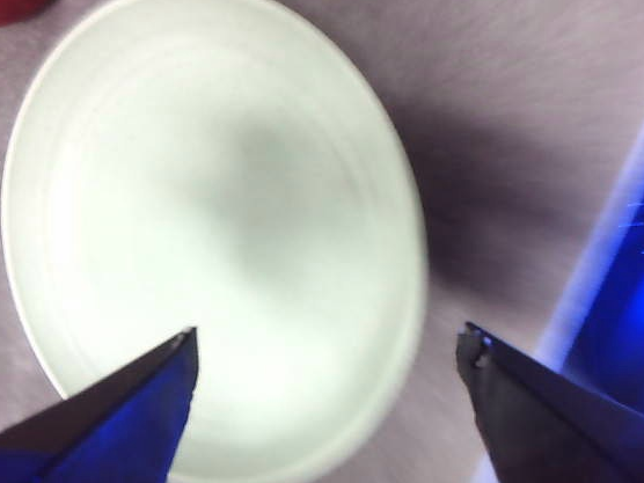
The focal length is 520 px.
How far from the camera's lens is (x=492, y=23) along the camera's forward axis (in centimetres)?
15.9

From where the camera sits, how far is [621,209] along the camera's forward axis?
0.504ft

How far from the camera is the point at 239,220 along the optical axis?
0.21m

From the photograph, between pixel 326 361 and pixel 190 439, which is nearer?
pixel 190 439

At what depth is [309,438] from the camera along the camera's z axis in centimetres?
20.6

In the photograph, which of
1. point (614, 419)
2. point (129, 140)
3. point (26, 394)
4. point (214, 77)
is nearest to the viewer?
point (614, 419)

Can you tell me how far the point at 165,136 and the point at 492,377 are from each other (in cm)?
17.2

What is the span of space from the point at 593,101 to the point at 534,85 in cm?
1.7

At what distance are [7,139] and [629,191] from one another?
280 mm

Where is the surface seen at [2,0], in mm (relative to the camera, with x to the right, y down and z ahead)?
(-135, -102, 224)

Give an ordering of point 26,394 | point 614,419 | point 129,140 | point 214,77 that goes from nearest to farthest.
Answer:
point 614,419 < point 214,77 < point 129,140 < point 26,394

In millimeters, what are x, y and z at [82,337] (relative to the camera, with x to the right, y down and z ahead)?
(-114, 46, 254)

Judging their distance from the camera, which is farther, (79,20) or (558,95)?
(79,20)

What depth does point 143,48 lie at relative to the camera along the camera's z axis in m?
0.21

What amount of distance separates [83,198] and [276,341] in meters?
0.11

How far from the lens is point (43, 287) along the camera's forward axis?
9.98 inches

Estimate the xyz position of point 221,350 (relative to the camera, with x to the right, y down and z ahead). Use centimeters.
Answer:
(-4.3, 4.6, 22.6)

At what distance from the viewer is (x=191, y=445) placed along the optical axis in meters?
0.08

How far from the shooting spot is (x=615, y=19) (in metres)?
0.14

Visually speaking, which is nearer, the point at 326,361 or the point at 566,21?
the point at 566,21

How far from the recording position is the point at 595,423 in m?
0.07

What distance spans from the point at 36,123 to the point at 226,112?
9.6 cm

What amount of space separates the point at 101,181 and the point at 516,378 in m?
0.21
